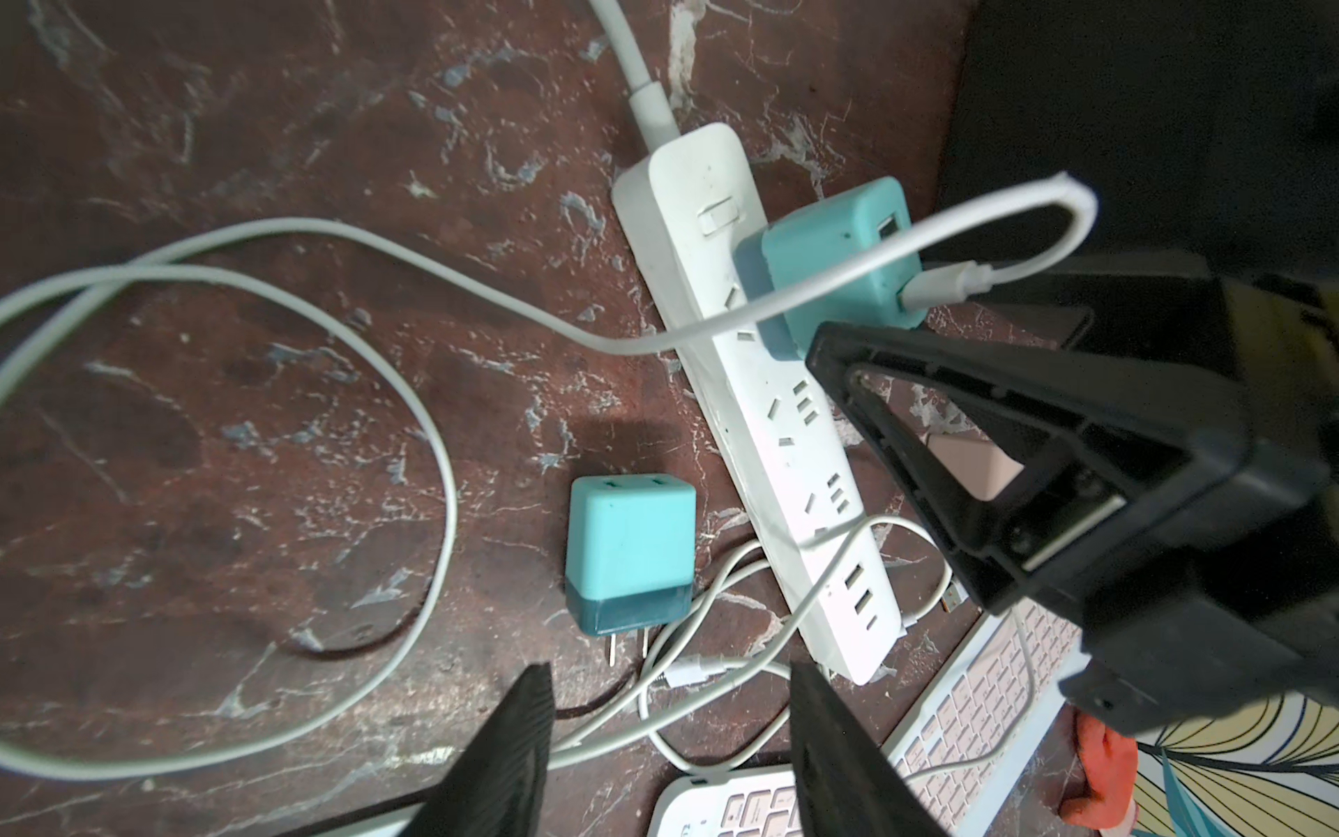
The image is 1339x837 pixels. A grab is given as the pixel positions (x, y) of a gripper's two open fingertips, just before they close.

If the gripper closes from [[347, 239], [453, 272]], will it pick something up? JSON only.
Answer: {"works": false, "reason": "too_narrow"}

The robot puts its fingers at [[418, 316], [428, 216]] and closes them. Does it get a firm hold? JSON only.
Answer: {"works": true}

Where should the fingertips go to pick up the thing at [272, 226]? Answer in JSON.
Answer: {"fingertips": [[395, 306], [410, 206]]}

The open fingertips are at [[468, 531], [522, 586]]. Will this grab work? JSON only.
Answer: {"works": false, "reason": "misses"}

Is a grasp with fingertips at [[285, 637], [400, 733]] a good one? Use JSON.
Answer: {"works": true}

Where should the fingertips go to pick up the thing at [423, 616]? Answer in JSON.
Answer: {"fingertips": [[329, 647], [393, 703]]}

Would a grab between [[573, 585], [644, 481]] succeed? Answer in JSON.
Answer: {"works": false, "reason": "too_narrow"}

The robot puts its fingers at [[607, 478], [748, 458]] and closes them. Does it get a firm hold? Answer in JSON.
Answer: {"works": false, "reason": "finger_hits_object"}

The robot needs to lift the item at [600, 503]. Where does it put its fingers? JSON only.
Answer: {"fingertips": [[597, 420], [634, 648]]}

